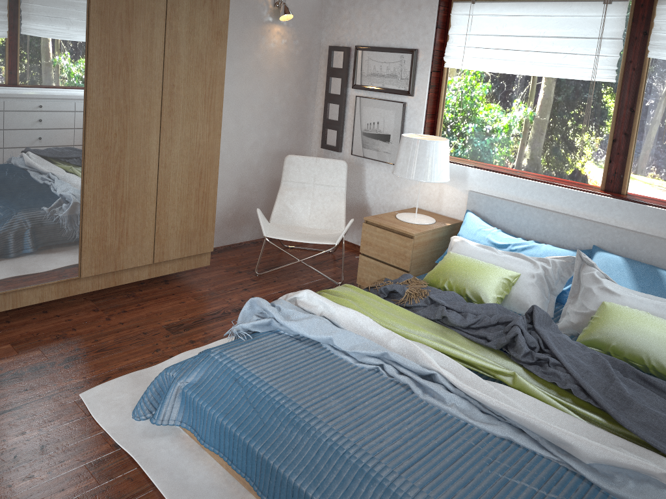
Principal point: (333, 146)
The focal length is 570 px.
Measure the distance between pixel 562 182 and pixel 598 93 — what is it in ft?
2.00

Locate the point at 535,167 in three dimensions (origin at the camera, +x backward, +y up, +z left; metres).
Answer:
(-3.86, -0.14, -1.38)

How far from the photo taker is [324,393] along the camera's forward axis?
215 centimetres

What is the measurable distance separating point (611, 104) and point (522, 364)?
1.90 meters

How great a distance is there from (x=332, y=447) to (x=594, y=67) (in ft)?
9.03

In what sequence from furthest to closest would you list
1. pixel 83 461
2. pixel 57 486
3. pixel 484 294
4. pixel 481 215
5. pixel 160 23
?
pixel 481 215
pixel 160 23
pixel 484 294
pixel 83 461
pixel 57 486

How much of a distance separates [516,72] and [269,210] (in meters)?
2.33

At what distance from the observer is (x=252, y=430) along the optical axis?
201 cm

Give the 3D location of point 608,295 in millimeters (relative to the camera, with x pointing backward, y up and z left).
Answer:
(-2847, -747, -1382)

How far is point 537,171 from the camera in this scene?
3.86 metres

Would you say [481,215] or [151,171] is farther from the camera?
[481,215]

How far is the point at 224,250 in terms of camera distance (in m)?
4.51

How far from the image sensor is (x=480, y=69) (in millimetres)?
4081

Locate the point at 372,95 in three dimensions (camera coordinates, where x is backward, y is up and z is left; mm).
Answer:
(-4650, 417, -322)

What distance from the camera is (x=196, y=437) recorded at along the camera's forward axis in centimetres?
217

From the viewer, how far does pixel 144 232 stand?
134 inches

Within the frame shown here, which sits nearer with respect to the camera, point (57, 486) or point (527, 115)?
point (57, 486)

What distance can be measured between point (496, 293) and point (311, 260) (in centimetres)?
176

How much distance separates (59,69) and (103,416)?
5.51ft

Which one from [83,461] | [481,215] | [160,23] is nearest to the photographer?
[83,461]

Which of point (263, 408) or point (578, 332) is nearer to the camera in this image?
point (263, 408)

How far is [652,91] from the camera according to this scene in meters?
3.35

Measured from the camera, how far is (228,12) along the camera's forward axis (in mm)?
3578
